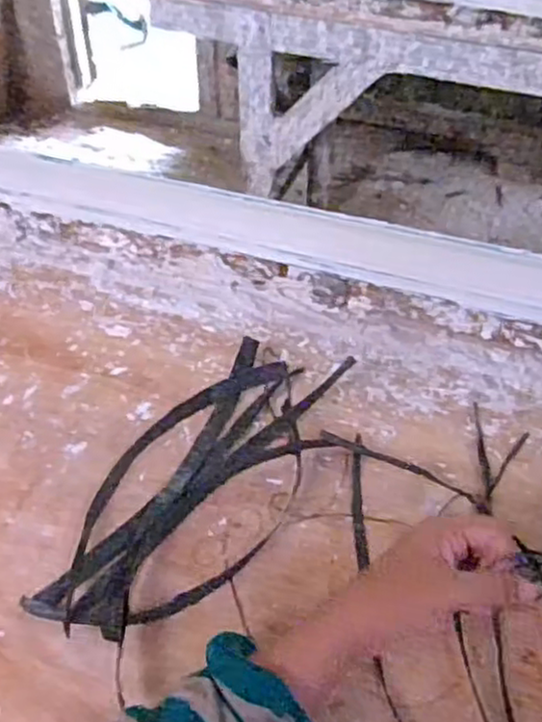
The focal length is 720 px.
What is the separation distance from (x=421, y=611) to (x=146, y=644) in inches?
7.37

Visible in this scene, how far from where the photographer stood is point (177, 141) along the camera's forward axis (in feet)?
8.590

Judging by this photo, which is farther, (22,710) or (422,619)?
(422,619)

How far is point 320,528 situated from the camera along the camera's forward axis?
54.2cm

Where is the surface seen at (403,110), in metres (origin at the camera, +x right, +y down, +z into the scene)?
(0.469, -0.886, 2.577)

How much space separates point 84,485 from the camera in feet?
1.851

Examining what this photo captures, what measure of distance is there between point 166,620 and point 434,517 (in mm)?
216

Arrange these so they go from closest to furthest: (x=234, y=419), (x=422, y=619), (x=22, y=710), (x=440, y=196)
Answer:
(x=22, y=710), (x=422, y=619), (x=234, y=419), (x=440, y=196)

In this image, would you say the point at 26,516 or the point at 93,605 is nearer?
the point at 93,605

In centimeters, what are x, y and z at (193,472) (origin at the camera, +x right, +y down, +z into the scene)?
(-6.1, 8.9, 56.9)

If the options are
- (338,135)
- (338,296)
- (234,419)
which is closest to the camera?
(234,419)

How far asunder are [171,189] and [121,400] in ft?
1.004

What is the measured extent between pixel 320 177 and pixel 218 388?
1.801 metres

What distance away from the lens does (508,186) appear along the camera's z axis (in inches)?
100.62

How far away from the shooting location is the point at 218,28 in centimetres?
150.0

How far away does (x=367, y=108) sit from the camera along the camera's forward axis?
2617 millimetres

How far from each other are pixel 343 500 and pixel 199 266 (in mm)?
313

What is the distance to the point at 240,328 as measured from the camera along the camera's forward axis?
0.709 m

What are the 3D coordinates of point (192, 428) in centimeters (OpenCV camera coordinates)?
(-6.8, 5.8, 61.6)

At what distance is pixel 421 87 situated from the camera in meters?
2.527

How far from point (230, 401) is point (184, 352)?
0.256 feet

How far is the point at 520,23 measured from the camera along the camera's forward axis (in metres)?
1.329
